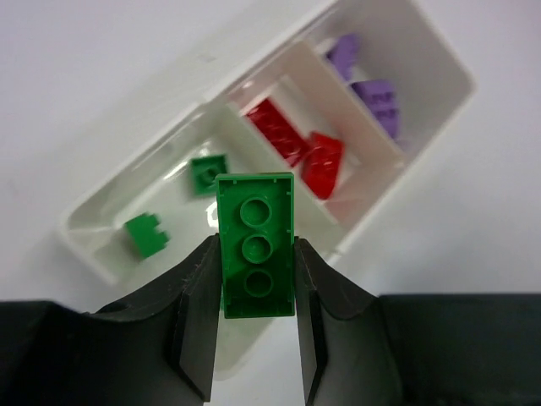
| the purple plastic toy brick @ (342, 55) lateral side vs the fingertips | Right |
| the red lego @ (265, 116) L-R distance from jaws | Right by 0.1 cm |
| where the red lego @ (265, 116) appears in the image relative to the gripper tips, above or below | Above |
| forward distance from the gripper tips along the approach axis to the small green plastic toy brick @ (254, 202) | 0.8 cm |
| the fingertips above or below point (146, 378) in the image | Above |
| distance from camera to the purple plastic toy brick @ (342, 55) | 31.1 cm |
